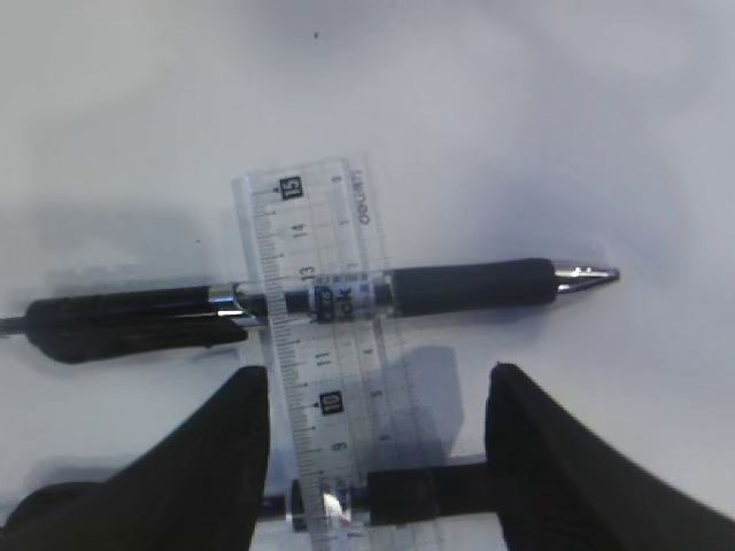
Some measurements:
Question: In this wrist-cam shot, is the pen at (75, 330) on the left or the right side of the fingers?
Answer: That's left.

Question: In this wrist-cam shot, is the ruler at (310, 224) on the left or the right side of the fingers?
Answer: That's left.

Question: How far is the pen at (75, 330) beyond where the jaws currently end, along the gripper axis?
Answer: Looks like 1.5 centimetres.

